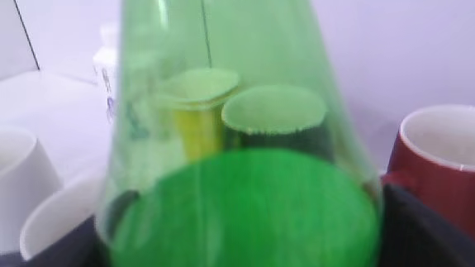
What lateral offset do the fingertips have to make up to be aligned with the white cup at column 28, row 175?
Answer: For the white cup at column 28, row 175: 15.6 centimetres to the left.
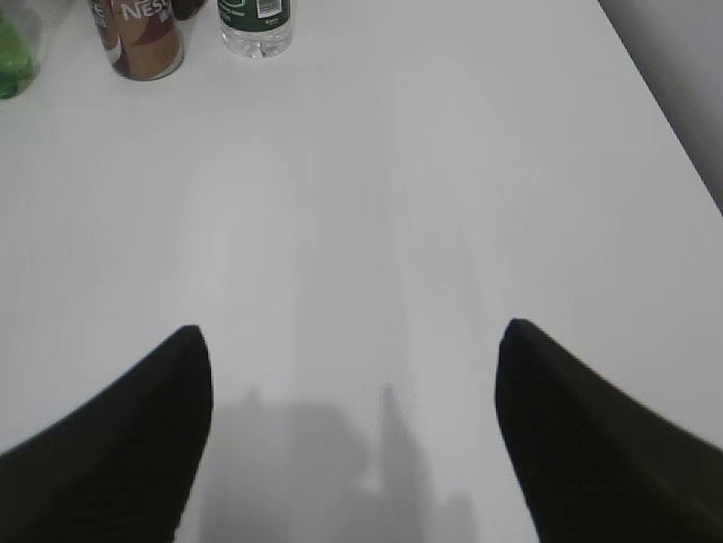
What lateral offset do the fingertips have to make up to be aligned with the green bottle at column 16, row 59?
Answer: For the green bottle at column 16, row 59: 23.9 centimetres to the left.
